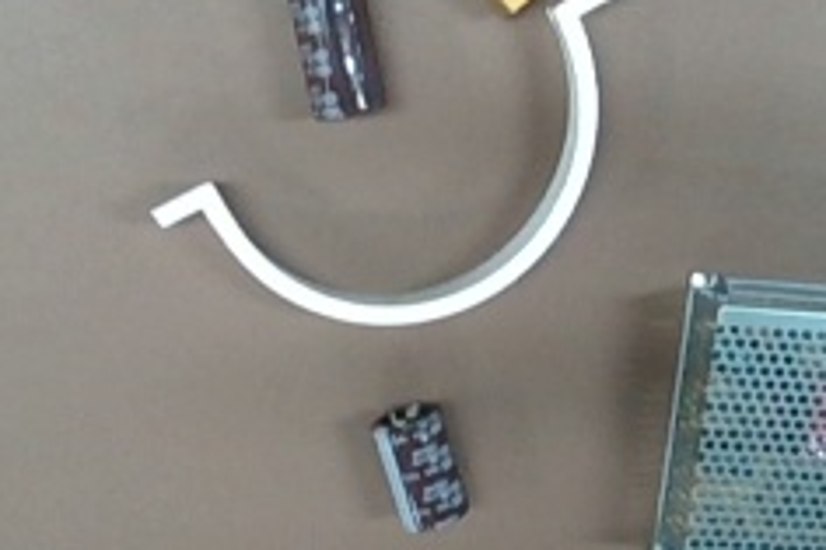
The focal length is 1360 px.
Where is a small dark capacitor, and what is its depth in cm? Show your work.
Location: (425, 464)
Edge pixels: (405, 408), (437, 526)
Span in the image = sqrt((437 - 405)**2 + (526 - 408)**2) = 122 px
Actual span ~ 5.0 cm
Distance from the camera = focal length * actual span / span in the image = 1360 * 5.0 / 122 = 55.7 cm
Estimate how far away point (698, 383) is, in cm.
55.4
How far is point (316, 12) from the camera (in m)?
0.509
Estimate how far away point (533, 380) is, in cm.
57.6
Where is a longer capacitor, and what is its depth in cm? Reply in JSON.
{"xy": [337, 36], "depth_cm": 51.0}
